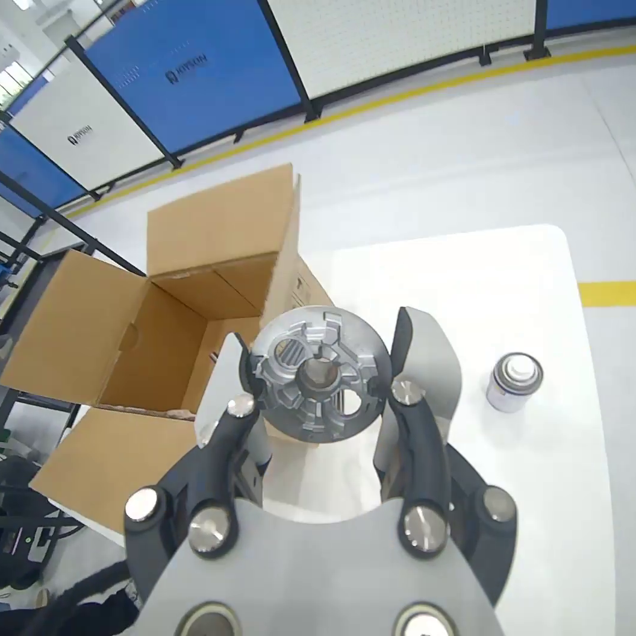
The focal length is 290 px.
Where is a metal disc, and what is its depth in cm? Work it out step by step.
Pixel: (318, 416)
Endpoints: (314, 306), (328, 442)
Size in the image = √((328 − 314)² + (442 − 306)²) = 137 px
Real size ≈ 5.7 cm
Depth = focal length × real size / size in the image = 290 × 5.7 / 137 = 12.1 cm
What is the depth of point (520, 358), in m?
0.28
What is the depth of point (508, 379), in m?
0.29
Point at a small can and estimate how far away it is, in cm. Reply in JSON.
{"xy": [515, 382], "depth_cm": 28.2}
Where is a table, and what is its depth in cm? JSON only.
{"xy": [497, 290], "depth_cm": 42.2}
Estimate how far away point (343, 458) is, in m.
0.40
